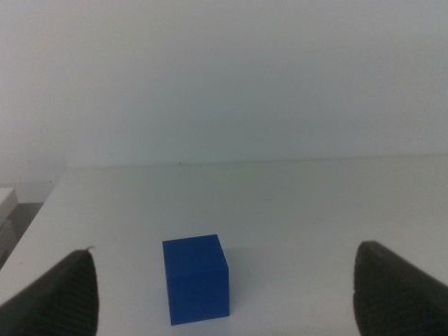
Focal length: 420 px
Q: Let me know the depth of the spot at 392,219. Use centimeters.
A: 49.1 centimeters
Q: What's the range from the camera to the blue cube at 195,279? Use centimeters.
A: 32.7 centimeters
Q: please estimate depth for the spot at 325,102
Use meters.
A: 0.604 meters
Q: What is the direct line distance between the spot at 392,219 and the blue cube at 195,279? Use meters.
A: 0.272 meters
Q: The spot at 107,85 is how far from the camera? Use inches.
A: 22.6 inches
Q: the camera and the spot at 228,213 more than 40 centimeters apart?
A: yep
